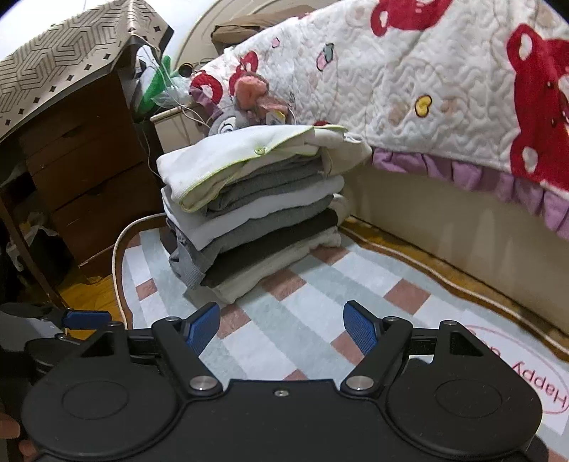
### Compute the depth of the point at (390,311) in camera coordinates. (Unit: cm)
The point at (390,311) sits about 42.7 centimeters away.

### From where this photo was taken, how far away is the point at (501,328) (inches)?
About 12.1 inches from the camera.

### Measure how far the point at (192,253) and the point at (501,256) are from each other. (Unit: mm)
I get 566 millimeters.

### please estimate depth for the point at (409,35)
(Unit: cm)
I'd estimate 31.0 centimeters.

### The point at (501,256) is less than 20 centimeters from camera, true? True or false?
False.

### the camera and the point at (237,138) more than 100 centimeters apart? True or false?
False.

